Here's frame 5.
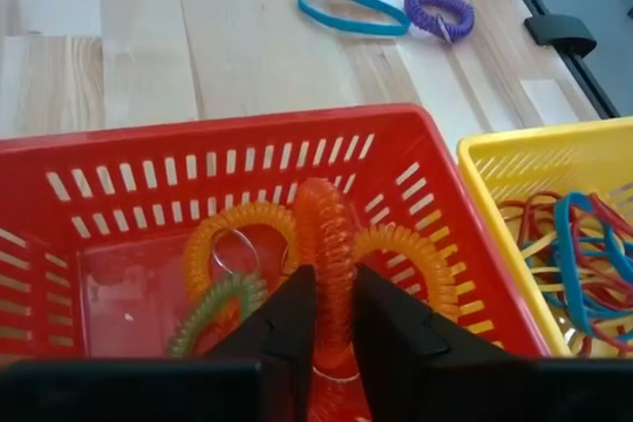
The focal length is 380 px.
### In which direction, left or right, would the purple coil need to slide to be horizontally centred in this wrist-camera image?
left

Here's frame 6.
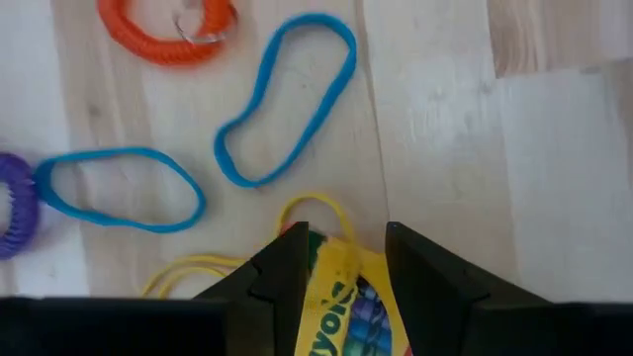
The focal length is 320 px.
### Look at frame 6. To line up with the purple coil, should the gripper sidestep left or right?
left

